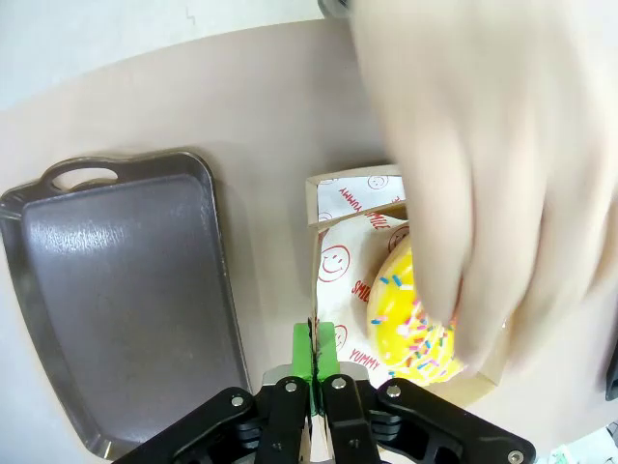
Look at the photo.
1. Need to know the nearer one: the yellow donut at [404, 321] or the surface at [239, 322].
The yellow donut at [404, 321], I think.
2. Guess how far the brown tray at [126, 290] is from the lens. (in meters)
Roughly 0.324 meters.
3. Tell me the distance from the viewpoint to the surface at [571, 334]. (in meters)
Approximately 0.333 meters.
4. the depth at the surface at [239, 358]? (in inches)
Somewhere near 13.3 inches.
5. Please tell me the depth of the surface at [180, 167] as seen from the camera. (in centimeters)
Somewhere near 28.9 centimeters.
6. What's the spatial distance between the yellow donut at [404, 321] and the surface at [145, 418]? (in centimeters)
The distance is about 37.5 centimeters.
